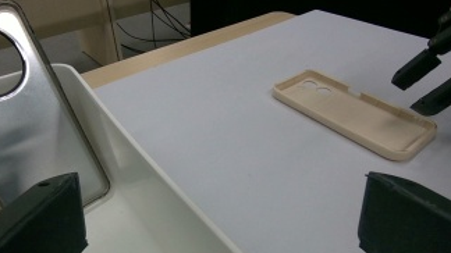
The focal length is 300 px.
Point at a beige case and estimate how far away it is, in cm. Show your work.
Pixel: (384, 127)
Endpoints: (288, 79), (423, 146)
Apparent size = √((423 − 288)² + (146 − 79)²) = 151 px
Physical size ≈ 16.9 cm
Distance from the camera = focal length × physical size / apparent size = 300 × 16.9 / 151 = 33.6 cm
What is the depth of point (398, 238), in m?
0.080
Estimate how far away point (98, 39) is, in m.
1.768
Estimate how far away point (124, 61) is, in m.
0.507
